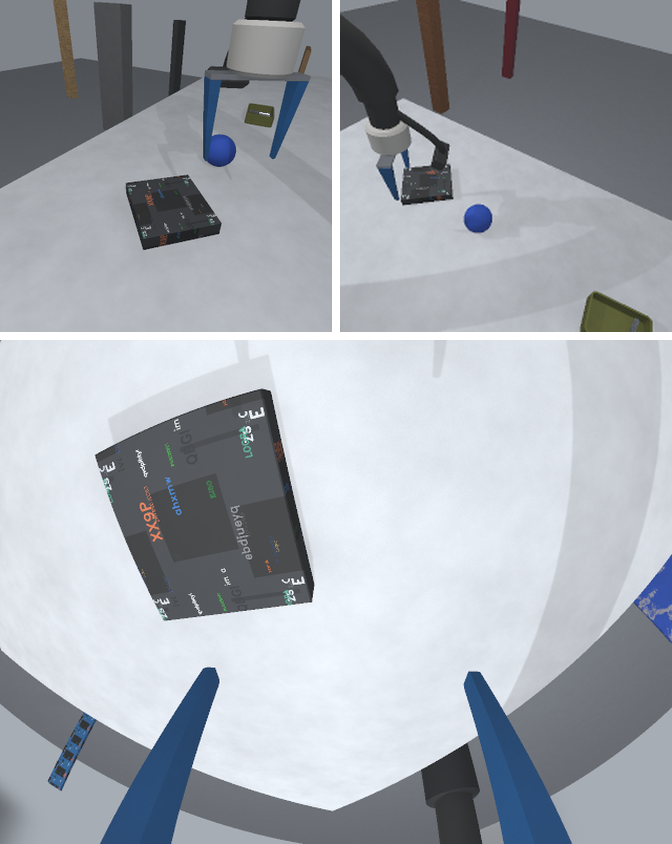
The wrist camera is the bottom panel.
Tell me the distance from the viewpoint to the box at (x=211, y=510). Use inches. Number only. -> 6.3
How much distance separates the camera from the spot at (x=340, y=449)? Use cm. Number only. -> 16.4
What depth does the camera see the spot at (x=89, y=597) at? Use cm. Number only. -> 22.3
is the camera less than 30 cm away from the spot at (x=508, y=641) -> Yes.
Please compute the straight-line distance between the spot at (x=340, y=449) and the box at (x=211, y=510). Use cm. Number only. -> 8.0
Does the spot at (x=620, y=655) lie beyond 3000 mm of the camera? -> No.
